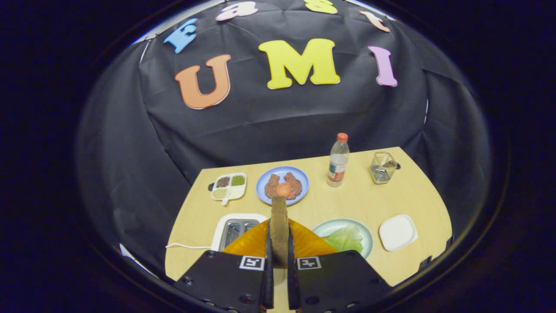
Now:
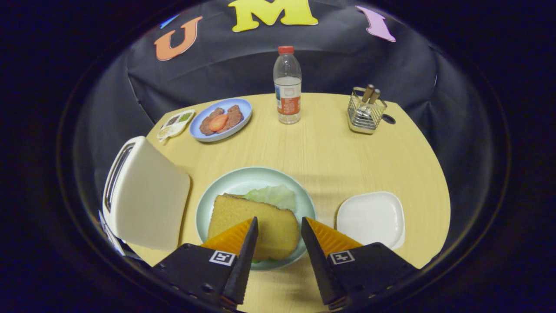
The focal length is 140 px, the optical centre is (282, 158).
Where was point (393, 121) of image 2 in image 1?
[399, 166]
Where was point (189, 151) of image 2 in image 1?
[262, 213]
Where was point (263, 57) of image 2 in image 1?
[298, 119]
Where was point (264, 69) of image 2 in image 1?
[299, 131]
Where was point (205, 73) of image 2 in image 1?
[243, 133]
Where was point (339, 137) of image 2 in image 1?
[369, 189]
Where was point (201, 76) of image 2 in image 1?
[239, 136]
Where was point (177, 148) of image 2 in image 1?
[245, 210]
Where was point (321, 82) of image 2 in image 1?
hidden
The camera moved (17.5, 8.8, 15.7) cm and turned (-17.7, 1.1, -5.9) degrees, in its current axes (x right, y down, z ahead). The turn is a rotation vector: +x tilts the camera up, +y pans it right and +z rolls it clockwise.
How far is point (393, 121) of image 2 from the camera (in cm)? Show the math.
In image 1: (399, 166)
Lens distortion: too large to triangulate
Depth by eye ≈ 36.0 cm
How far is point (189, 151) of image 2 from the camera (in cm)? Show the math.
In image 1: (262, 213)
Lens distortion: too large to triangulate
Depth by eye ≈ 33.4 cm
